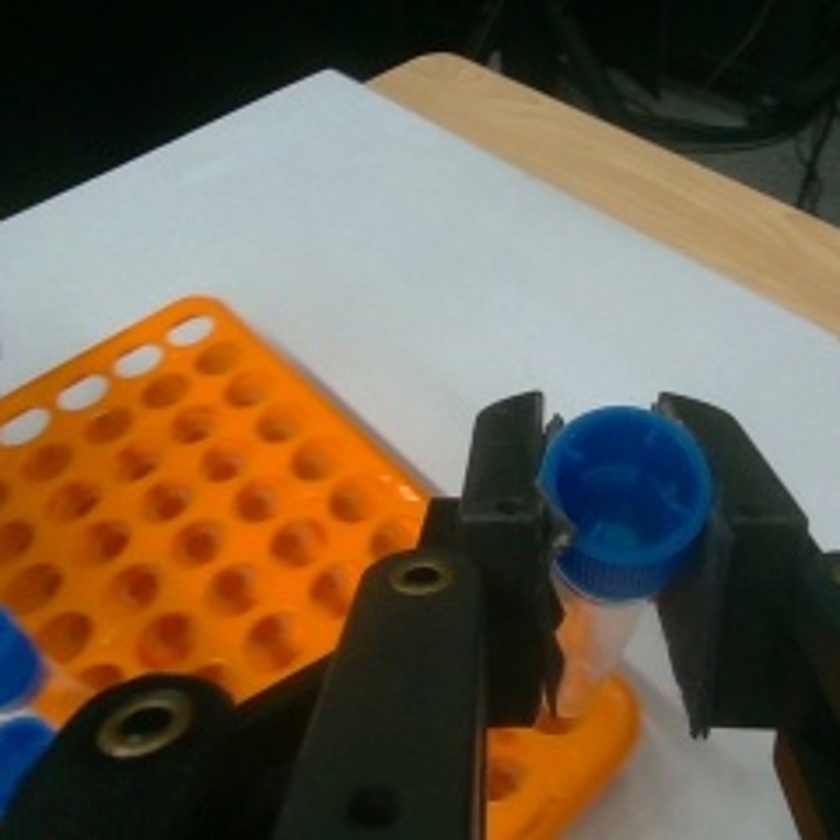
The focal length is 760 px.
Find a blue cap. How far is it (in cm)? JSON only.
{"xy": [624, 474], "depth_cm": 9.3}
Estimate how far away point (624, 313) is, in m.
0.361
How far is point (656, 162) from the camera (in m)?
0.475
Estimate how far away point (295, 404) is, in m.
0.270
